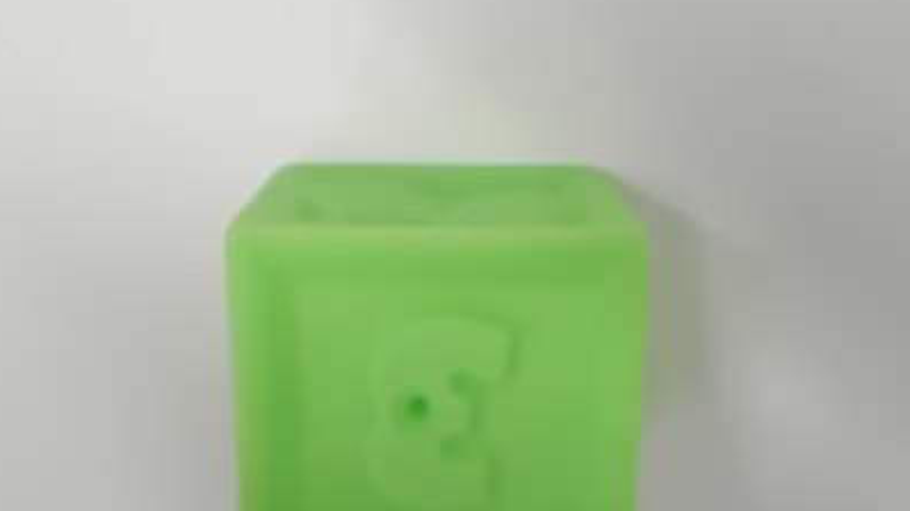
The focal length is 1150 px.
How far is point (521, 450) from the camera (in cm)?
15.9
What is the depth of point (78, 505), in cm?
21.5
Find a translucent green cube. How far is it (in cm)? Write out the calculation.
Location: (439, 320)
Endpoints: (236, 386), (642, 390)
Span in the image = √((642 - 236)² + (390 - 386)²) = 406 px
Actual span ≈ 5.5 cm
Depth = focal length · actual span / span in the image = 1150 · 5.5 / 406 = 15.6 cm
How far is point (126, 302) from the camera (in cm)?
20.4
